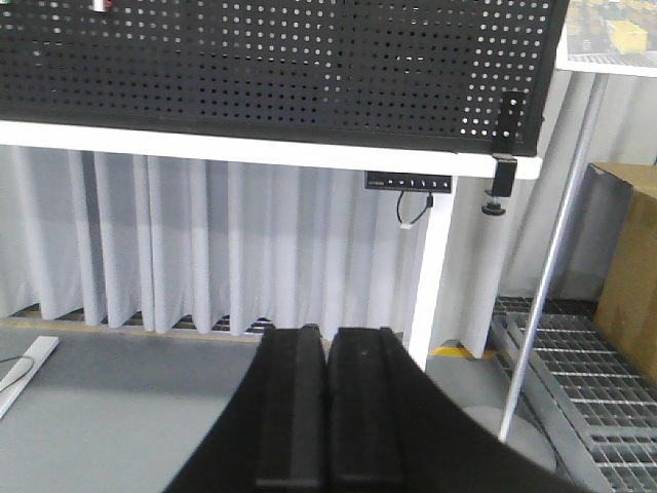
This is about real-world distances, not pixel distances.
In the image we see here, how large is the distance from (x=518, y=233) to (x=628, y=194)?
1.250 ft

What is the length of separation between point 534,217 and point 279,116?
49.34 inches

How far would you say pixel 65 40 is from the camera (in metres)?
0.704

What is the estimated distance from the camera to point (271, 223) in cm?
158.7

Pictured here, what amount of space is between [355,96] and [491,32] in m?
0.205

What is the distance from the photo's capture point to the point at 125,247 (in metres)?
1.600

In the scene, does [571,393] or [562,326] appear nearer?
[571,393]

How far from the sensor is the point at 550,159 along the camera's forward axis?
5.385 ft

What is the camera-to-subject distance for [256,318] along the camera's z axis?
1731 mm

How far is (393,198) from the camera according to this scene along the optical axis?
1.497m

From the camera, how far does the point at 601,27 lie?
0.909 meters

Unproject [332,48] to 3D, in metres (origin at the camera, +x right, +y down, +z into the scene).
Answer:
(0.006, -0.256, 0.718)

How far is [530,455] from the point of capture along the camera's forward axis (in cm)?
125.5

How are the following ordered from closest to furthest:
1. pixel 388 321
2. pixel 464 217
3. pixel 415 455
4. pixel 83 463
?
pixel 415 455, pixel 83 463, pixel 464 217, pixel 388 321

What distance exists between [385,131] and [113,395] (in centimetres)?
114.4

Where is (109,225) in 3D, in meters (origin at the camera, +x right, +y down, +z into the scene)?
(-0.658, -0.016, 1.543)

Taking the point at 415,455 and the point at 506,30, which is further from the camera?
the point at 506,30

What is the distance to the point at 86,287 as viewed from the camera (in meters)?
1.623

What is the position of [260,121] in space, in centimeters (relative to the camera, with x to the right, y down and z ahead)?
(-10.0, -16.2, 75.4)

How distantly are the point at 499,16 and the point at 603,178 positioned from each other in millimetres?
1202

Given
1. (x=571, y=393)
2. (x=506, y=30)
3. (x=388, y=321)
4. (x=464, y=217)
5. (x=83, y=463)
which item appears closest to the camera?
(x=506, y=30)

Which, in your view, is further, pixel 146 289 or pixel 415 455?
pixel 146 289

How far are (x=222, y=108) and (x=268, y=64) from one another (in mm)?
93
